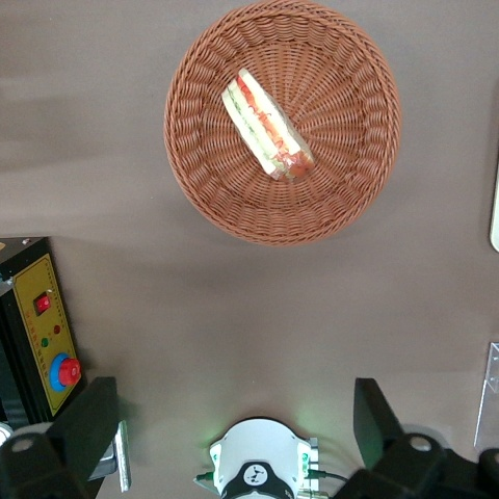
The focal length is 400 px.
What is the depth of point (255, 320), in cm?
66.1
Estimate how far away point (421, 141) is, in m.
0.550
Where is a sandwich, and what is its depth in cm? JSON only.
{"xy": [264, 127], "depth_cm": 45.3}
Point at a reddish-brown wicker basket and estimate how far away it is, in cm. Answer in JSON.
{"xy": [311, 57], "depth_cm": 50.4}
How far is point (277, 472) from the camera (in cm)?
63.5
